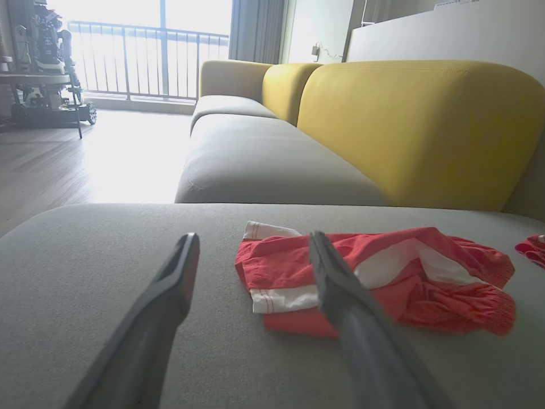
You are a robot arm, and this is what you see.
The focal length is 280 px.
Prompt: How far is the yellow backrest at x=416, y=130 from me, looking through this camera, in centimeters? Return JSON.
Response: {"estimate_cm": 72.2}

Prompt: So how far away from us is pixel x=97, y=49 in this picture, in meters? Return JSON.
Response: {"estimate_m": 2.829}

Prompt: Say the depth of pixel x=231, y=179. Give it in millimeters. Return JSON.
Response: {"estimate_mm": 679}

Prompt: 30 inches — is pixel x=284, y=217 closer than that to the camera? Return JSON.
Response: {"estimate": true}

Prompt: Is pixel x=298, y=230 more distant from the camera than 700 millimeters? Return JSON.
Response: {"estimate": false}

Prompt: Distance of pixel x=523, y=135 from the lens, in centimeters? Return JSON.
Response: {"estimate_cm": 67.8}

